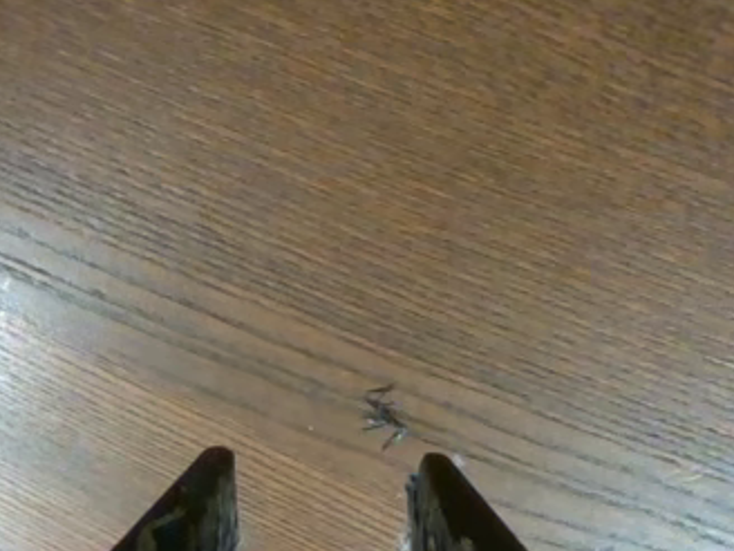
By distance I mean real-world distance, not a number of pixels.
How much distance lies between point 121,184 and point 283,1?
0.061 meters

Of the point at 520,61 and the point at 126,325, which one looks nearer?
the point at 520,61

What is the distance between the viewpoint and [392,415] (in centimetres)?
18.4

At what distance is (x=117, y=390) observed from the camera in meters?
0.198

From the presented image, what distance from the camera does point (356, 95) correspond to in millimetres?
163

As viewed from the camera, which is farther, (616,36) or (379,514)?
(379,514)

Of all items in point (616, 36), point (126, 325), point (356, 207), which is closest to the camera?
point (616, 36)

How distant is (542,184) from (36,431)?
0.155 metres

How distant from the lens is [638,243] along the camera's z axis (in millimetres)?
161

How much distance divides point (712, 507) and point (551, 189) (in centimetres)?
8.4

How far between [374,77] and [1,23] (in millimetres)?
96

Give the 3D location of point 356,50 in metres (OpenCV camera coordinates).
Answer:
(-0.002, -0.051, 0.161)

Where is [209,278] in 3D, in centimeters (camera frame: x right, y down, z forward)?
(-4.0, 0.1, 18.3)

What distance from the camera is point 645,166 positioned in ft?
0.512

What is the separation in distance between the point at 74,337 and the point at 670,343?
0.492ft

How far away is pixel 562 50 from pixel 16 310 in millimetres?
155

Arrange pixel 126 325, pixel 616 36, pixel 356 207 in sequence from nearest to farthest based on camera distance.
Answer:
pixel 616 36 < pixel 356 207 < pixel 126 325

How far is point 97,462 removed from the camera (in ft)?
0.674

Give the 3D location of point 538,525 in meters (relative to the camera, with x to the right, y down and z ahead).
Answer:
(0.042, 0.061, 0.185)

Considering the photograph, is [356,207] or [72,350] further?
[72,350]

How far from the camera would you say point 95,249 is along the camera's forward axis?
187mm

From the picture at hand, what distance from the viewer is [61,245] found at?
18.9 cm

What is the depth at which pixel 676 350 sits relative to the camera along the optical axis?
6.53 inches
